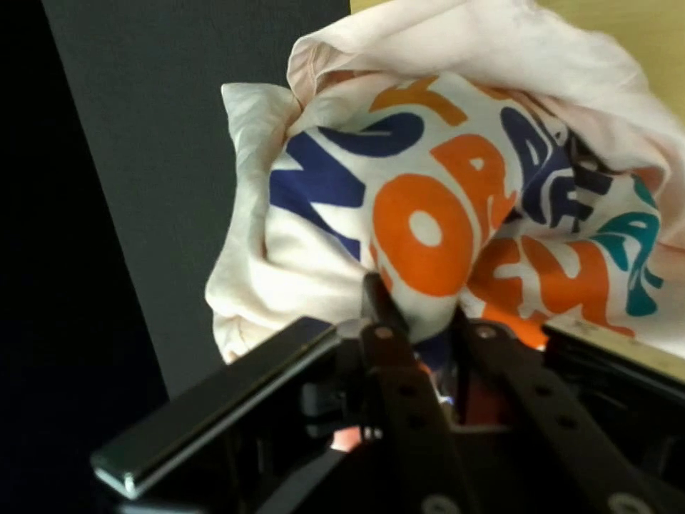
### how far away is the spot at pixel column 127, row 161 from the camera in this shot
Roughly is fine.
82 in

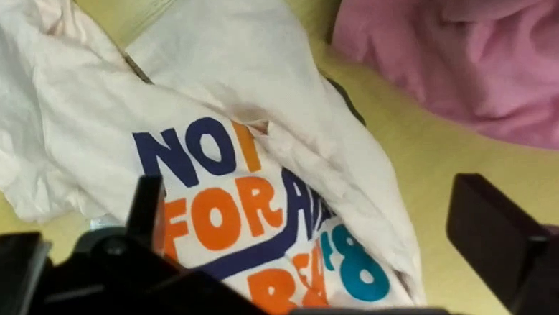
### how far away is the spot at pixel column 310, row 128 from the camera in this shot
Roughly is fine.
13 in

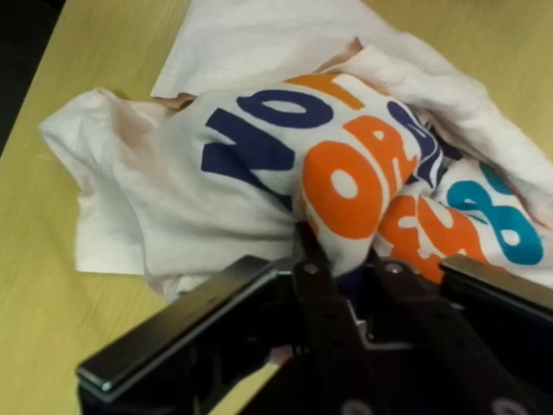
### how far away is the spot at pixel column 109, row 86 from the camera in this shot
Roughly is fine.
12 in

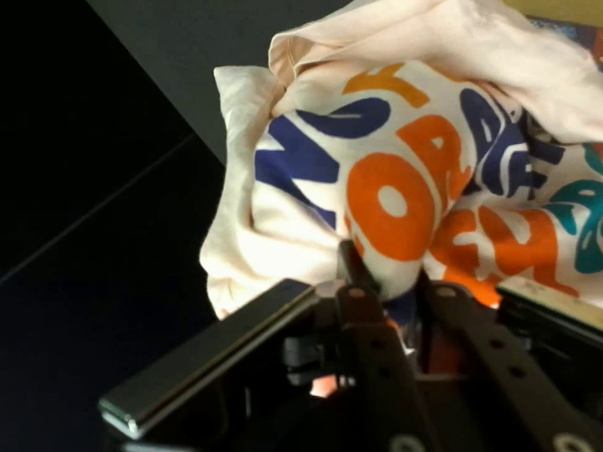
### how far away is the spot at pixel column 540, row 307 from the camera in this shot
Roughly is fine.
5 in

